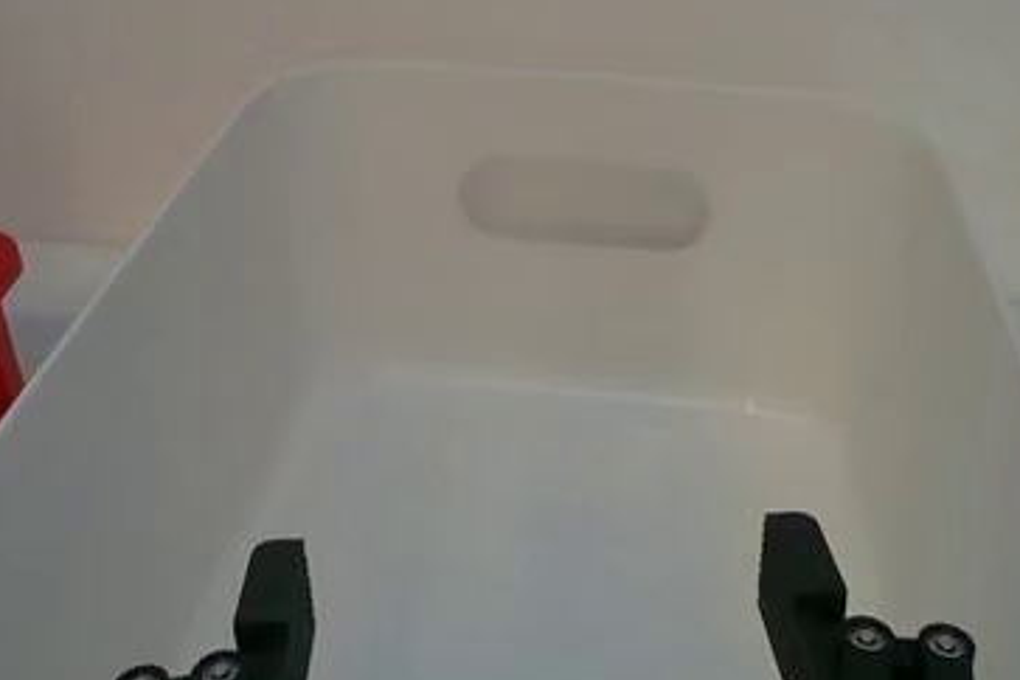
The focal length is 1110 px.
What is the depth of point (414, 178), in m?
0.342
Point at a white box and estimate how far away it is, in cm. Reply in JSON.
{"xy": [504, 335], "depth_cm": 36.9}
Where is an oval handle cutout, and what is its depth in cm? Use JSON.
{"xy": [543, 200], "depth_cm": 34.4}
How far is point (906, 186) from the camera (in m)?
0.299
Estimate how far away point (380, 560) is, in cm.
31.6
